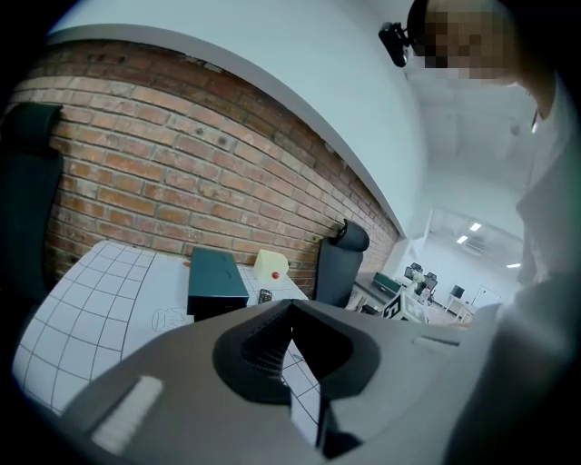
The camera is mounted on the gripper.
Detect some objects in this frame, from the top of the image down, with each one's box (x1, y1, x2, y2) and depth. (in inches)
1. black office chair: [313, 220, 369, 308], 31.5 in
2. dark green box: [187, 248, 249, 322], 12.1 in
3. pale yellow box: [253, 250, 289, 285], 20.5 in
4. dark green box: [372, 272, 401, 299], 38.1 in
5. white desk: [353, 273, 428, 323], 6.8 in
6. black remote control: [258, 289, 272, 304], 17.2 in

